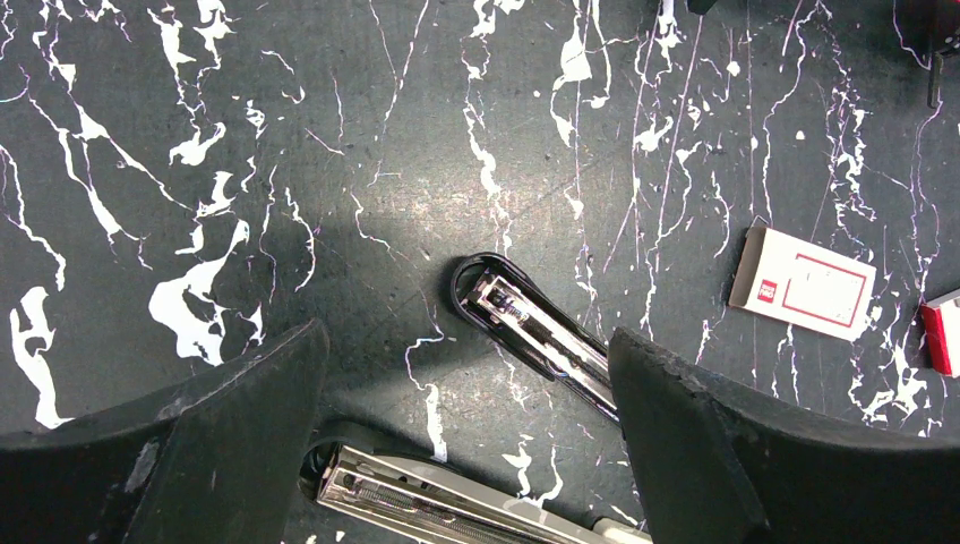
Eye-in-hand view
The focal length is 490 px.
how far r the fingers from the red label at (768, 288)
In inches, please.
Estimated at 6.3 inches.
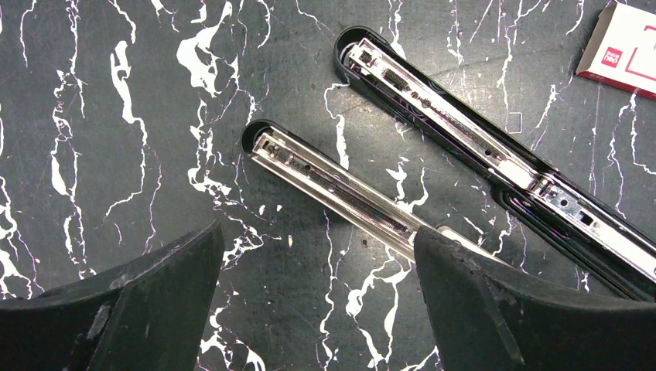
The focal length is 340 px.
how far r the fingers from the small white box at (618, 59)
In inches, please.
Estimated at 8.0 inches.
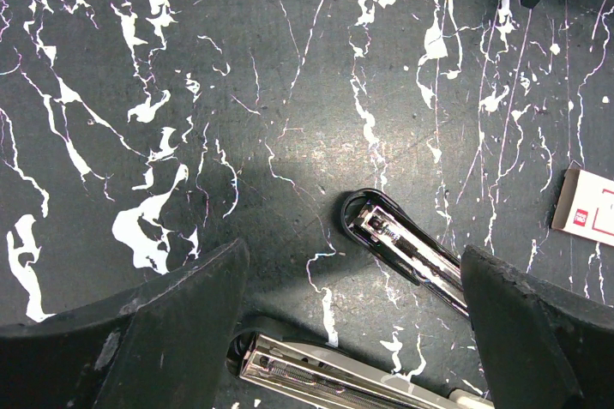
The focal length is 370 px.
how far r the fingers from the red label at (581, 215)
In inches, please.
Estimated at 6.3 inches.
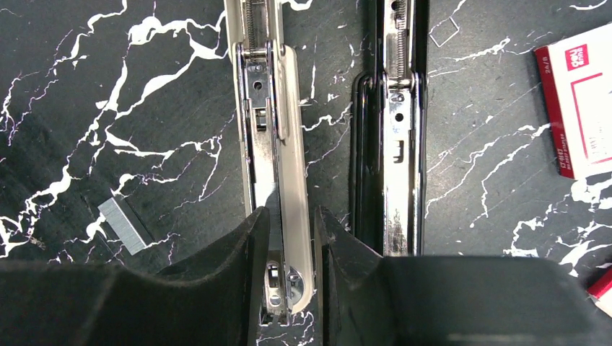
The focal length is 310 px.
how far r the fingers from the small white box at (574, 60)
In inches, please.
Estimated at 6.0 inches.
